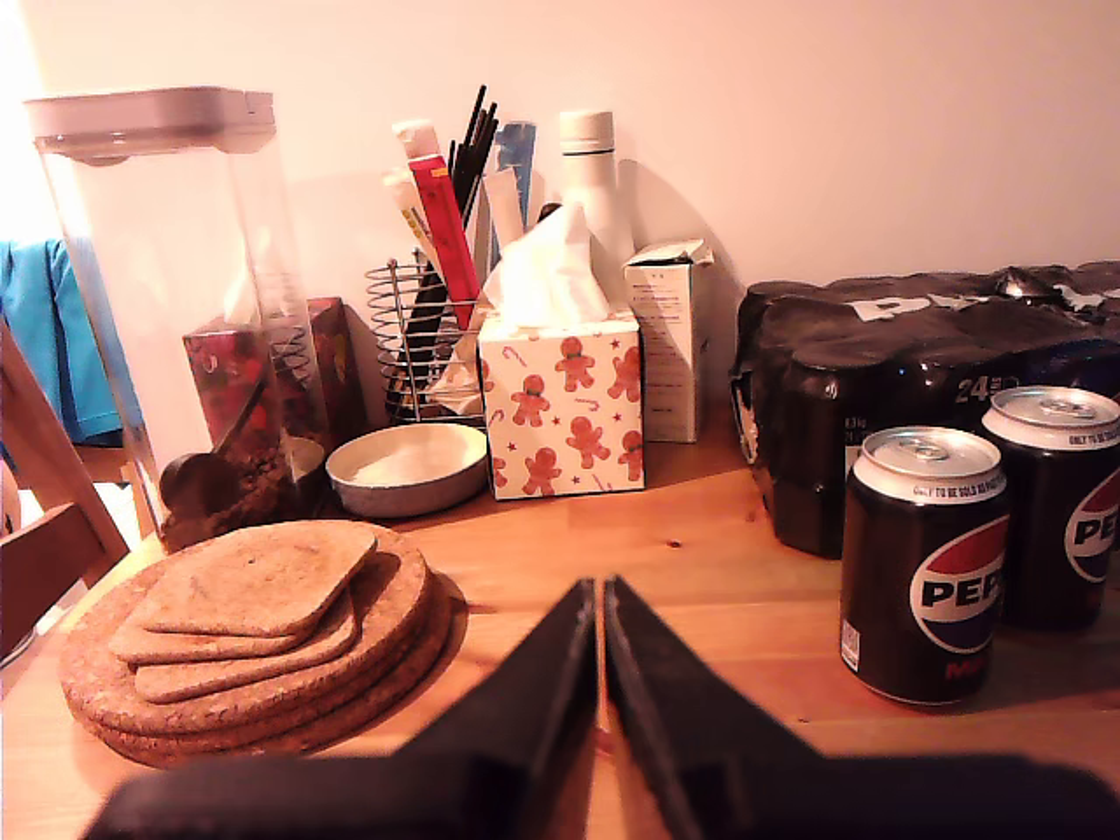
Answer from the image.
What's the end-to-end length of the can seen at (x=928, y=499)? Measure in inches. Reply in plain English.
At its longest, the can seen at (x=928, y=499) measures roughly 5.1 in.

